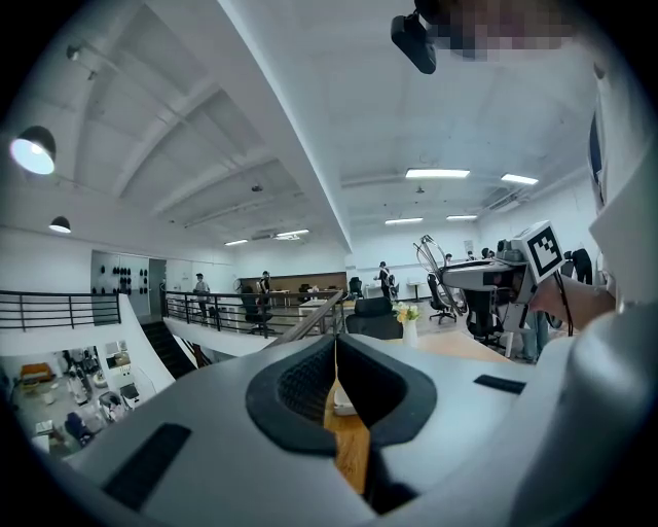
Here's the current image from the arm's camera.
(1) Depth reading at the surface at <284, 133> (meters)? Just the number.
Solution: 0.81
(2) How far off is the surface at <188, 308> from whoever took this picture (meters)? Just the number.
Solution: 3.72
(3) Is it the surface at <365, 133> or the surface at <459, 199> that's farther from the camera?
Solution: surface at <459, 199>
(4) How far from the camera would you say the surface at <239, 133> is (meters)? Just the number.
Solution: 2.01
(5) Estimate the camera's range to the surface at <231, 143>. Answer in meters. Just the number.
Solution: 2.19
